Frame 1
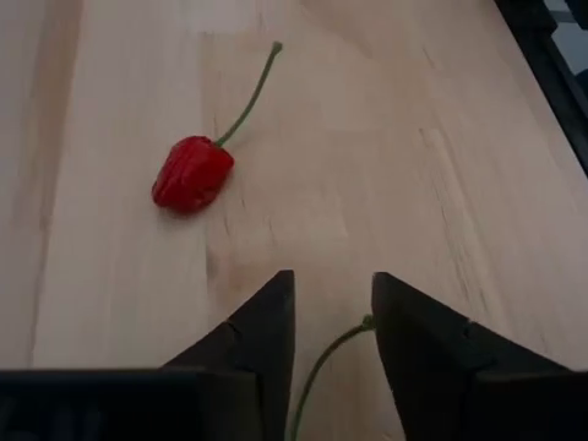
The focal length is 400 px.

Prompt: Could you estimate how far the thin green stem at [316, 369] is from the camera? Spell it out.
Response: eleven centimetres

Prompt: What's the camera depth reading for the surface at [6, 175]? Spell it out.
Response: thirteen centimetres

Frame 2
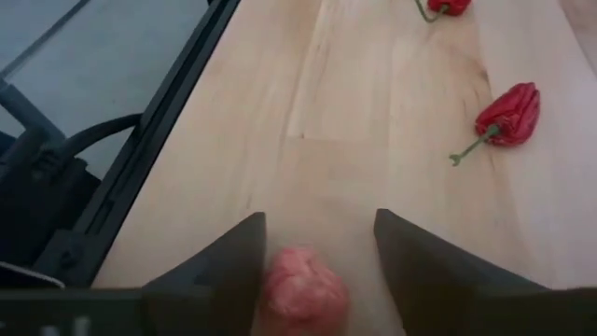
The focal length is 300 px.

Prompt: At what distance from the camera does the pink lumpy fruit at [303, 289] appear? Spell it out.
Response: eight centimetres

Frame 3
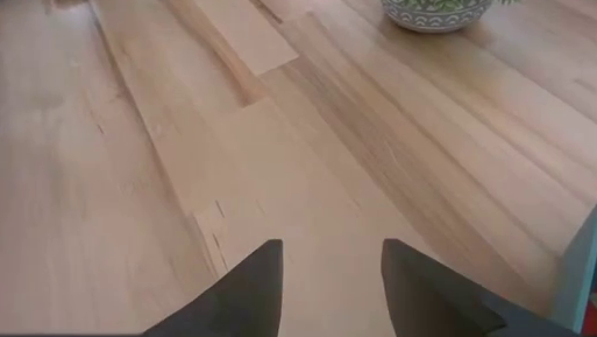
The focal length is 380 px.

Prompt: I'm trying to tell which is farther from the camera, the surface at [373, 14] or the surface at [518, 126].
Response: the surface at [373, 14]

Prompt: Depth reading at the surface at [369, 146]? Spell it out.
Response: twenty-five centimetres

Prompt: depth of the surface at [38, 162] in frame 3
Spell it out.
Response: twenty-eight centimetres

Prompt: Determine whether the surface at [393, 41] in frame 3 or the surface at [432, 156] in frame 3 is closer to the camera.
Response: the surface at [432, 156] in frame 3

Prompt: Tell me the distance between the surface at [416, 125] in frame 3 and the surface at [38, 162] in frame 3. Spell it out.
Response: twenty-seven centimetres

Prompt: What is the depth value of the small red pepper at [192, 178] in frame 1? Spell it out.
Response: thirteen centimetres

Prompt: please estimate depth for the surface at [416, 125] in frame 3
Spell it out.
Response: twenty-six centimetres

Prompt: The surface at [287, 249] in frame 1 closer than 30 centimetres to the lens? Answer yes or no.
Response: yes

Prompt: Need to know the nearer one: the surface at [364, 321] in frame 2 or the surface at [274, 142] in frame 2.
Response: the surface at [364, 321] in frame 2

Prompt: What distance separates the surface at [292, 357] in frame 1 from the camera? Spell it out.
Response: nine centimetres

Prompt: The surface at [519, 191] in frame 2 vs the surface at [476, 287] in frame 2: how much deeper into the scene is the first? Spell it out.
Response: three centimetres

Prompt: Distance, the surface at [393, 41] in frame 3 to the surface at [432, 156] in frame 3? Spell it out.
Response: twelve centimetres

